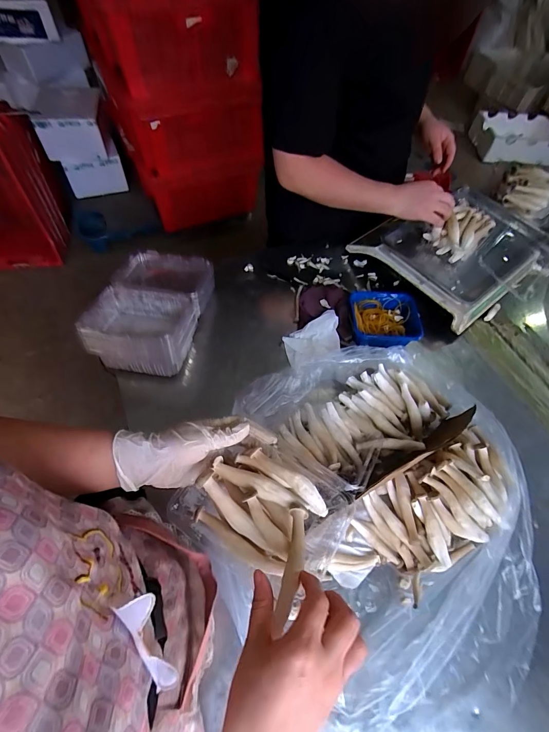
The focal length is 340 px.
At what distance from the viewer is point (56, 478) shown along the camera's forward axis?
33.5 cm

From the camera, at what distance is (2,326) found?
58.38 inches

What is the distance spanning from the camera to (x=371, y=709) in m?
0.407

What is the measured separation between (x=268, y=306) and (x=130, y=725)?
65.0 centimetres

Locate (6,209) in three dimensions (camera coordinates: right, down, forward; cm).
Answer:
(-117.1, -68.5, 146.9)

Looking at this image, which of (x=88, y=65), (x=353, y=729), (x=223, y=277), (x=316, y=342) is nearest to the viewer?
(x=353, y=729)

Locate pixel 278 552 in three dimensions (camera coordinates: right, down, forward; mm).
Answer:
(4, 200, 360)

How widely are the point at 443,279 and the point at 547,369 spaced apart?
28.1 centimetres

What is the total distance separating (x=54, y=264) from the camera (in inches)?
63.35

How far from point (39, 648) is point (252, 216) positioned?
1829mm

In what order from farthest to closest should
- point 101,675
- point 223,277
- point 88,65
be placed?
point 88,65 > point 223,277 > point 101,675

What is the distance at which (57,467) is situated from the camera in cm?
33.4

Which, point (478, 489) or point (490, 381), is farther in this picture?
point (490, 381)

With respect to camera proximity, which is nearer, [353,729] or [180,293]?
[353,729]

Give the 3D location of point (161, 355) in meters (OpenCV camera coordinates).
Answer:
(-0.191, -0.017, 0.565)

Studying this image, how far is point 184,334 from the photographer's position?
576mm

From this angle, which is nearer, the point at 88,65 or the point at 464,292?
the point at 464,292

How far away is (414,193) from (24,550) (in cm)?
76.6

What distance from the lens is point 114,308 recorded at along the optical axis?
65.5cm

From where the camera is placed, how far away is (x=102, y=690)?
0.200 m

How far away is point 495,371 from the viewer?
69.2 centimetres

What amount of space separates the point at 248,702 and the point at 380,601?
317 mm

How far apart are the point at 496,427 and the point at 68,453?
24.12 inches
